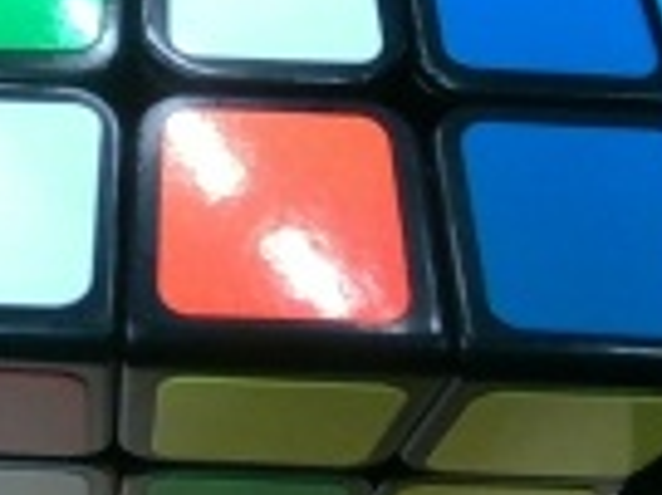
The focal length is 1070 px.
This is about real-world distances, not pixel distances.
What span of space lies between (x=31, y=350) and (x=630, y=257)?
0.106ft

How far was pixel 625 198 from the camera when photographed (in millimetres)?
64

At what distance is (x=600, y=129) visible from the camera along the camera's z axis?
6.6 cm

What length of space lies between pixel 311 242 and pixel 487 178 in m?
0.011

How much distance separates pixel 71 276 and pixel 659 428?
0.113 ft

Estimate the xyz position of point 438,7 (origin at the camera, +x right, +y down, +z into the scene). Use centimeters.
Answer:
(0.7, -1.5, 6.8)

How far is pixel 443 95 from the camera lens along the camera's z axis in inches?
2.58

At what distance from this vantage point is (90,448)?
66 mm

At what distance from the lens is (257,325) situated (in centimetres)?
5.5

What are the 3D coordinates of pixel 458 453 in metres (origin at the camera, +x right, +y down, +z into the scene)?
(0.007, 0.012, 0.069)

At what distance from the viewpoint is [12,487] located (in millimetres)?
73

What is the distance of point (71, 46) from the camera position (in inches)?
2.43

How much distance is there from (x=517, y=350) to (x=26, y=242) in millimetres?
26

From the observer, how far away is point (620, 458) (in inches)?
2.80

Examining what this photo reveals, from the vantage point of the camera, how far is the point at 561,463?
0.234 ft

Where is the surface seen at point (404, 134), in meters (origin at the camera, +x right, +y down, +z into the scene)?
(0.004, -0.007, 0.063)

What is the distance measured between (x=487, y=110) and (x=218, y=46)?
0.64 inches
